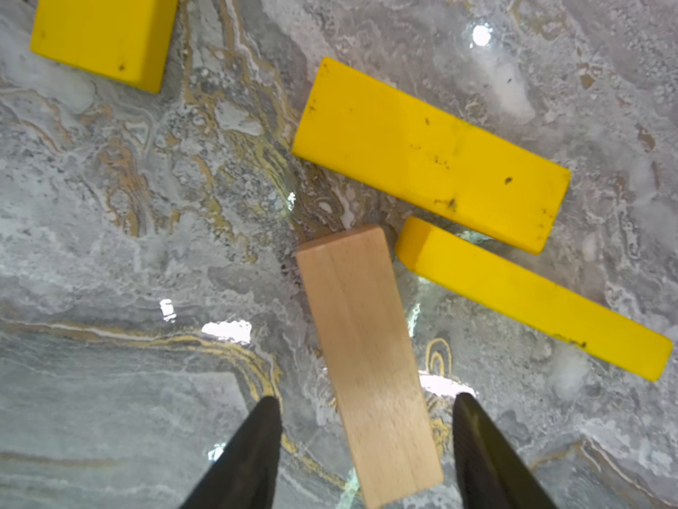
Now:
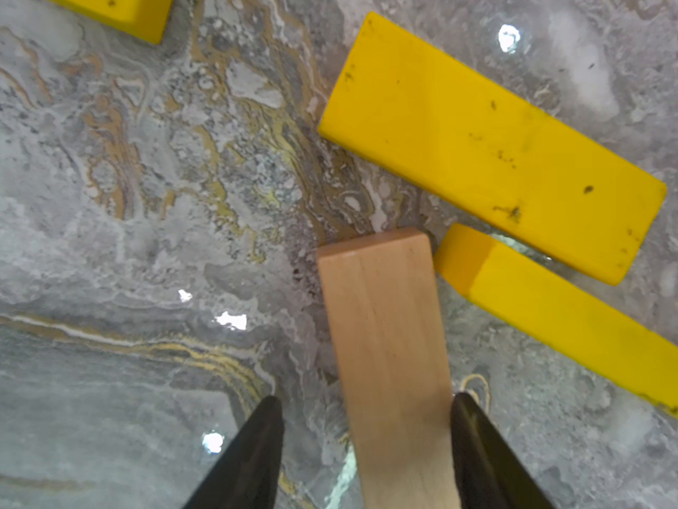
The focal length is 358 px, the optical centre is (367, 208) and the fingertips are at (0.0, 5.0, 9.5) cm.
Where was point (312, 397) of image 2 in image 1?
[304, 370]
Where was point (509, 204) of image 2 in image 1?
[447, 197]
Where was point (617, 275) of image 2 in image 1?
[538, 246]
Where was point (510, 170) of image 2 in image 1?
[445, 170]
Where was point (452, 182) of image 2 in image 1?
[402, 184]
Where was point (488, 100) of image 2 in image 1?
[423, 117]
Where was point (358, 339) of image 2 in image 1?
[335, 315]
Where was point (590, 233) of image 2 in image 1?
[513, 214]
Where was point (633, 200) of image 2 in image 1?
[544, 186]
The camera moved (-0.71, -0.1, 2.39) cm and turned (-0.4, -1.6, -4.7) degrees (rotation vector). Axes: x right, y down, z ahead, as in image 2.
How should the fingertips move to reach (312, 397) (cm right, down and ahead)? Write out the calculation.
Same point in image 1: (304, 370)
Lens distortion: small
Corrected for the turn = (304, 370) rotated by (0.4, 1.6, 4.7) degrees = (302, 361)
Disparity in y = 361 − 397 = -36 px
Pixels from centre = 361 − 208 = 153 px
Depth = (focal length × move down − pixels from centre × move ahead) / disparity = (358 × (-0.1) − 153 × 2.39) / (-36) = (-35.8 − 365.67) / (-36) = -401.47 / (-36) = 11.2 cm
Right of the camera ≈ -1.7 cm
Down from the camera ≈ 5.6 cm
From the fingertips = (right, down, depth) − fingertips = (-1.7, 5.6, 11.2) − (0.0, 5.0, 9.5) = (-1.7, 0.6, 1.7) cm
Between the fingers? maybe
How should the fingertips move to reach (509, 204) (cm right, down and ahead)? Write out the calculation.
Same point in image 1: (447, 197)
Lens distortion: small
Corrected for the turn = (447, 197) rotated by (0.4, 1.6, 4.7) degrees = (458, 201)
Disparity in x = 458 − 509 = -51 px
Pixels from centre = 458 − 367 = 91 px
Depth = (focal length × move right − pixels from centre × move ahead) / disparity = (358 × (-0.71) − 91 × 2.39) / (-51) = (-254.18 − 217.49) / (-51) = -471.67 / (-51) = 9.2 cm
Right of the camera = (x − centre x) × depth / focal length = (509 − 367) × 9.2 / 358 = 3.6 cm
Down from the camera = (y − centre y) × depth / focal length = (204 − 208) × 9.2 / 358 = -0.1 cm
From the fingertips = (right, down, depth) − fingertips = (3.6, -0.1, 9.2) − (0.0, 5.0, 9.5) = (3.6, -5.1, -0.3) cm
Between the fingers? no
